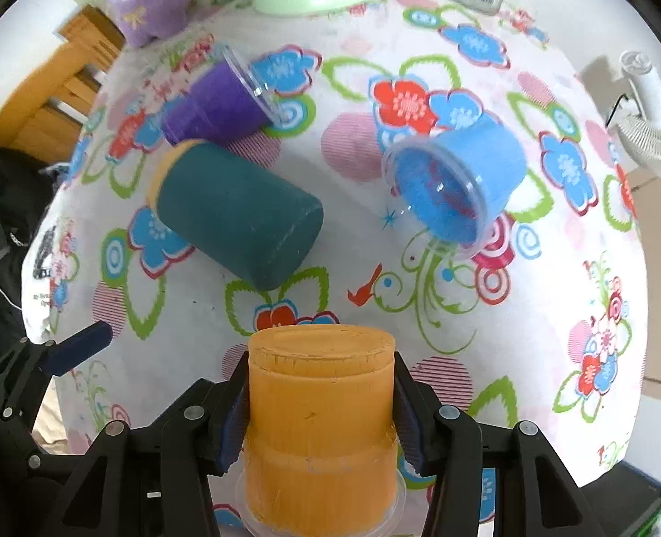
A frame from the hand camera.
In the real scene, the spot at column 151, row 306 and the purple cup at column 218, row 106 are separated by seventeen centimetres, point to point.
In the real scene, the spot at column 189, row 215 and the orange cup at column 318, row 426 are separated by fourteen centimetres, point to point.
In the real scene, the spot at column 364, row 275 and the flowered tablecloth at column 414, row 295 are separated by four centimetres, point to point.
In the real scene, the spot at column 167, row 252 and the spot at column 296, row 456 are separated by twenty centimetres, point to point.
In the real scene, the spot at column 445, row 362 and the spot at column 105, row 194 are separated by thirty-six centimetres, point to point.
The depth of the flowered tablecloth at column 414, row 295 exceeds that of the orange cup at column 318, row 426 by ten centimetres.
The purple cup at column 218, row 106 sits sixteen centimetres from the camera.
The spot at column 189, row 215 has a depth from the camera of fifteen centimetres.
